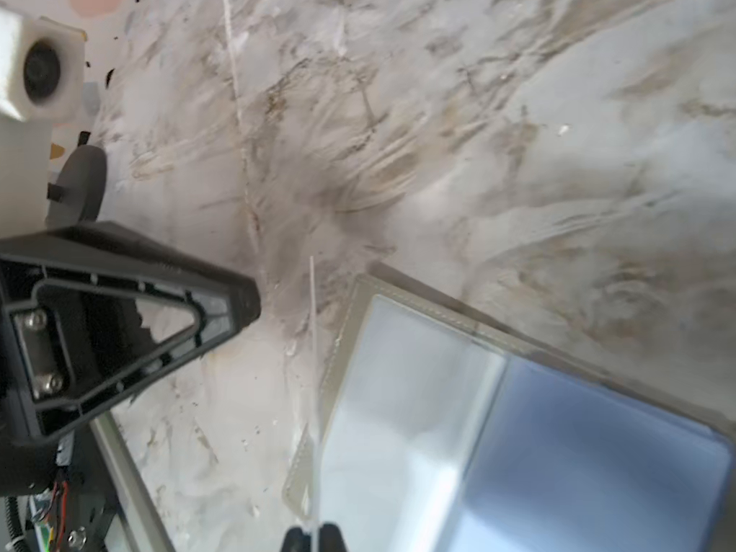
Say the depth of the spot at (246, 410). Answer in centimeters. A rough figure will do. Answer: 26
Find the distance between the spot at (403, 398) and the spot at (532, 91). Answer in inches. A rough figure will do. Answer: 5
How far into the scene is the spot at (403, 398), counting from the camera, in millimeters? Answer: 190
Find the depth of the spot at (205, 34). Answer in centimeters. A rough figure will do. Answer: 39
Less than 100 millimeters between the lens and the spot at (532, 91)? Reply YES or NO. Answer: NO.
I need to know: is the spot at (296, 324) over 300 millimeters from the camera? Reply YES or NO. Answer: NO.
